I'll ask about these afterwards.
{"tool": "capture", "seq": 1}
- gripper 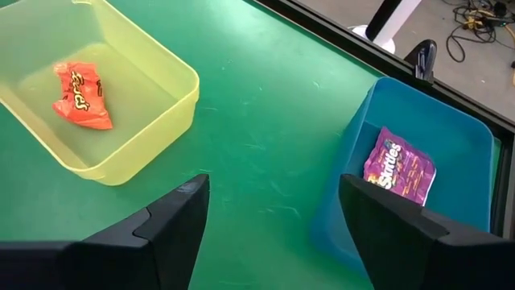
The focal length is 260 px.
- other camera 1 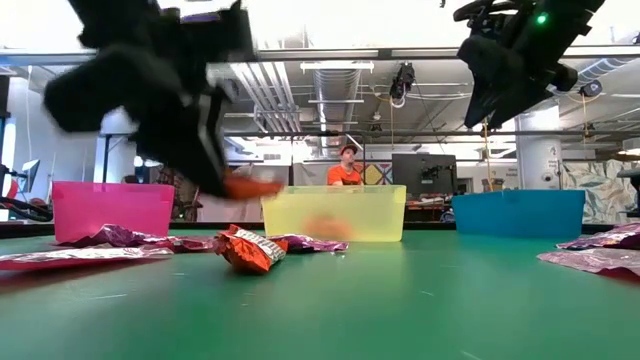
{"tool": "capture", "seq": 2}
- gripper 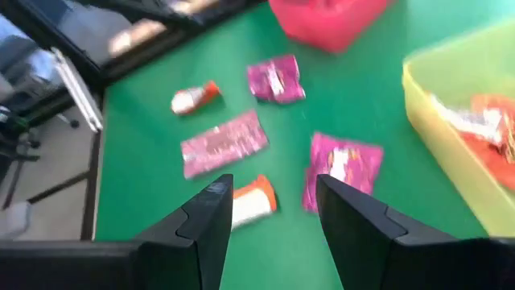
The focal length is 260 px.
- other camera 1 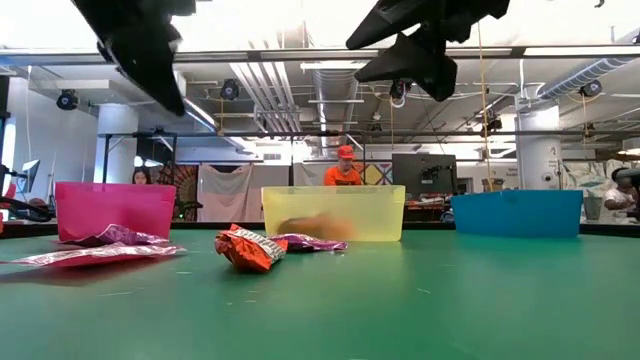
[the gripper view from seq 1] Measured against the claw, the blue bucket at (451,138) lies right.
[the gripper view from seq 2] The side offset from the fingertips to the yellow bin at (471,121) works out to 16.7cm right.
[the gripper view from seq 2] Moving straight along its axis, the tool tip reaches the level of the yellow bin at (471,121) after 11.3cm.
